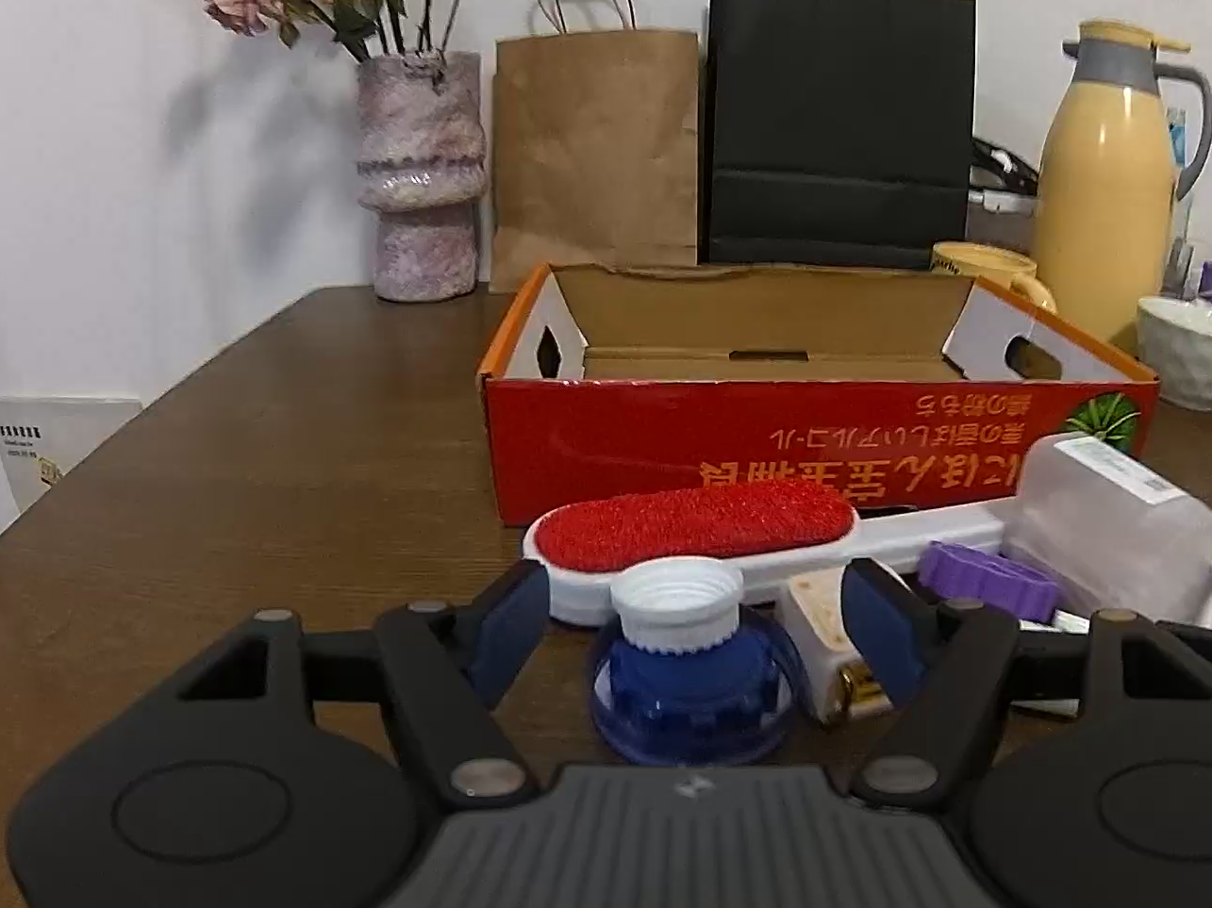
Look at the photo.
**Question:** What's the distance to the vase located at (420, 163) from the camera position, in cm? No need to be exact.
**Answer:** 58 cm

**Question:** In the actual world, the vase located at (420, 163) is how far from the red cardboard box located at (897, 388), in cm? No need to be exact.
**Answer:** 49 cm

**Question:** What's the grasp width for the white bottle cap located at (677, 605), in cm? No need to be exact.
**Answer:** 4 cm

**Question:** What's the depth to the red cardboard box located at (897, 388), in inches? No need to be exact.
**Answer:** 11 in

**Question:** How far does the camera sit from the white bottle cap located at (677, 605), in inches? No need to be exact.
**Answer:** 8 in

